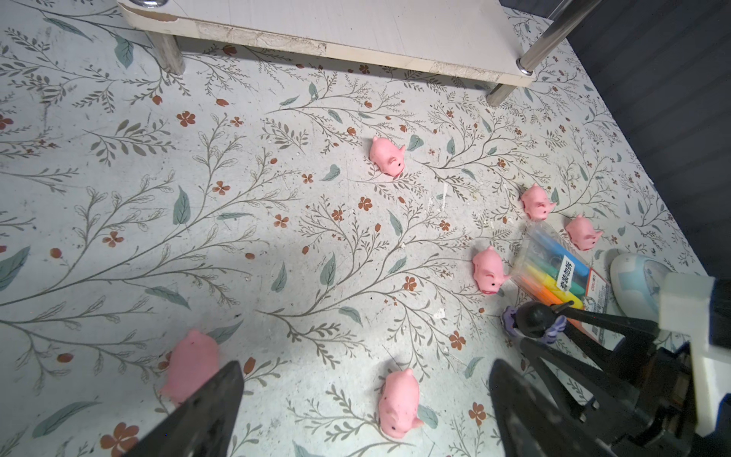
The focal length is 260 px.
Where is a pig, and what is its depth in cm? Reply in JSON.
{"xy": [399, 400], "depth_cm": 21.0}
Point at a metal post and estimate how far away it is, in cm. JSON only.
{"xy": [567, 18], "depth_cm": 32.6}
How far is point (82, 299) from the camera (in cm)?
18.5
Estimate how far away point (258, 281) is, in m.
0.228
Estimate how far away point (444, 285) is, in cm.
28.9
